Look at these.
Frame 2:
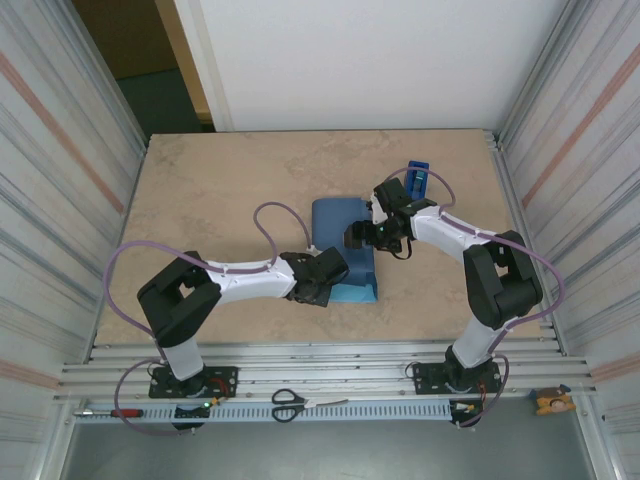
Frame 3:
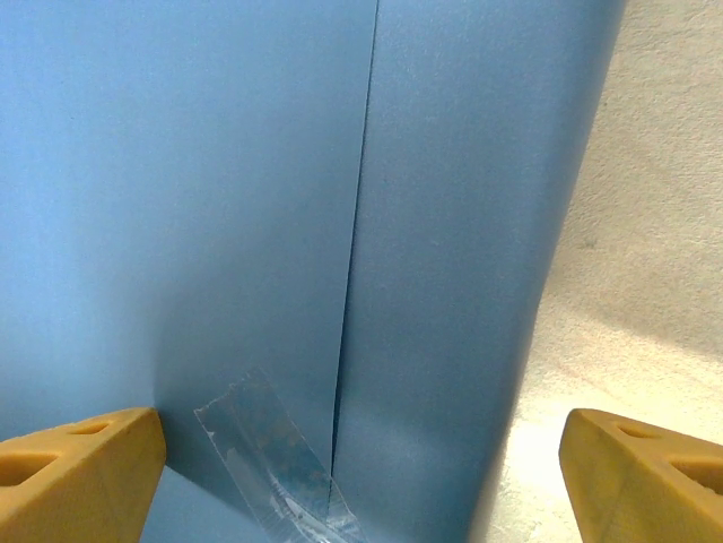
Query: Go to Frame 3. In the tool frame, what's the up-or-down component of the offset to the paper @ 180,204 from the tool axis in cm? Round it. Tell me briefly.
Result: Approximately 4 cm up.
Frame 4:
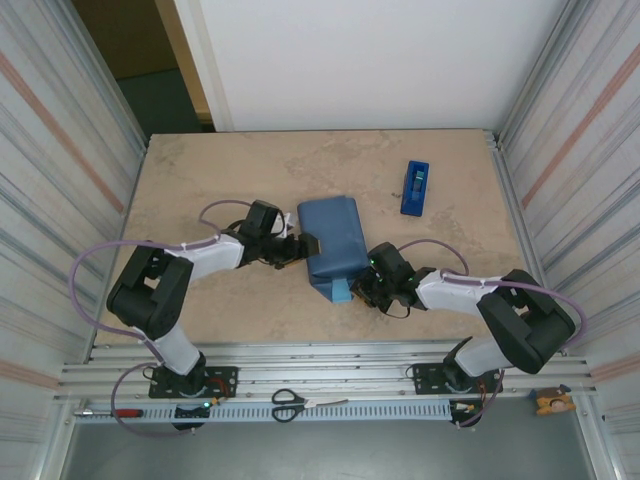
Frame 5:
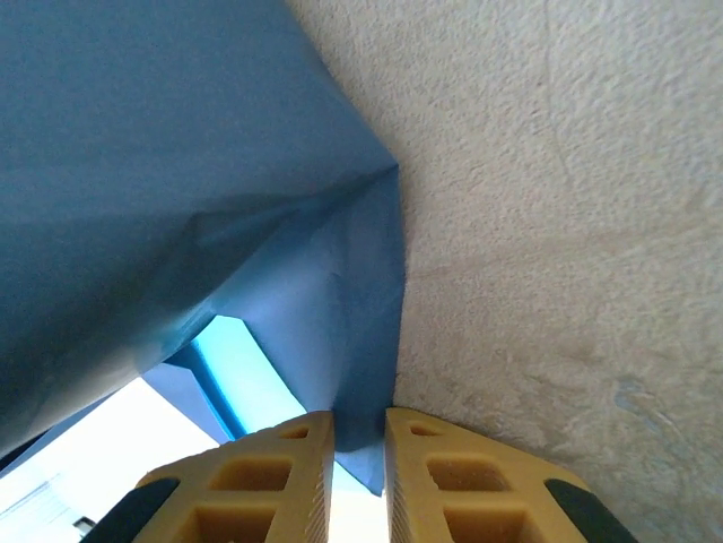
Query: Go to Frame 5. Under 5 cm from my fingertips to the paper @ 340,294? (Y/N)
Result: Y.
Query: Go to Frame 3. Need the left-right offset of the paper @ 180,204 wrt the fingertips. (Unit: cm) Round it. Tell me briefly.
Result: For the paper @ 180,204: 4 cm left.
